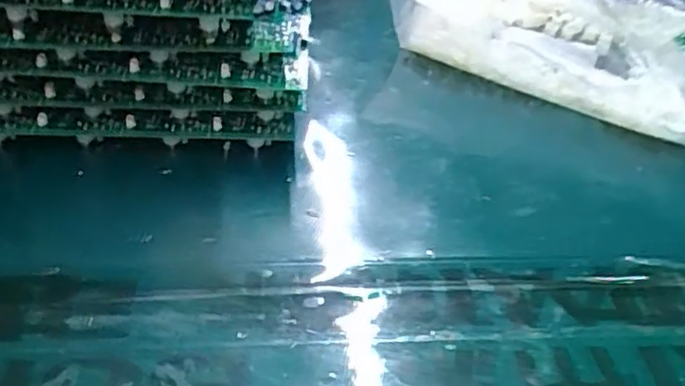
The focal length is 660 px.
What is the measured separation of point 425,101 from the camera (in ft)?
1.55

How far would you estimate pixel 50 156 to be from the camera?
34.6cm

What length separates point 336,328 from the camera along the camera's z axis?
27.4cm

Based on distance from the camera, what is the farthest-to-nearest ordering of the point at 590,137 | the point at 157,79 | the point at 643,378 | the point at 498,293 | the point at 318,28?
the point at 318,28 > the point at 590,137 > the point at 157,79 > the point at 498,293 > the point at 643,378

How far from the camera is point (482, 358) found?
269 millimetres

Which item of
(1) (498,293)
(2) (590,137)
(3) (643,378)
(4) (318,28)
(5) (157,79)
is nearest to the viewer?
(3) (643,378)

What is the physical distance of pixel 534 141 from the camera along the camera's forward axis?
412 mm

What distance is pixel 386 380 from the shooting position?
25.5 cm

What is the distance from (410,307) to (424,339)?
0.02 metres

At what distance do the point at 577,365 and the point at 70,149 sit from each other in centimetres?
26.9

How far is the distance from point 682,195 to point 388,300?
0.612 feet

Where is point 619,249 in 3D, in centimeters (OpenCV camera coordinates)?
(13.3, 2.7, 32.5)

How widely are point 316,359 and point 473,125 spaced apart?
241 mm

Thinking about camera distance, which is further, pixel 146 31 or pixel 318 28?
pixel 318 28

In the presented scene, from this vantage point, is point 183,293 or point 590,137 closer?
point 183,293

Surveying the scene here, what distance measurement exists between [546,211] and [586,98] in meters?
0.11

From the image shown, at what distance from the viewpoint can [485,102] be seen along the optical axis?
45.8 centimetres

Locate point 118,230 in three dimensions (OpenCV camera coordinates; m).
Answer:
(-0.110, 0.018, 0.319)

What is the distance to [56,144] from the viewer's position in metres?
0.35

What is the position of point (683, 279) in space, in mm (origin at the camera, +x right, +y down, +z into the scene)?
(155, 39, 308)

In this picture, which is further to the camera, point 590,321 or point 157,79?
point 157,79

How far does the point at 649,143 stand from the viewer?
40.1 cm

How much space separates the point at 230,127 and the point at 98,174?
0.247ft
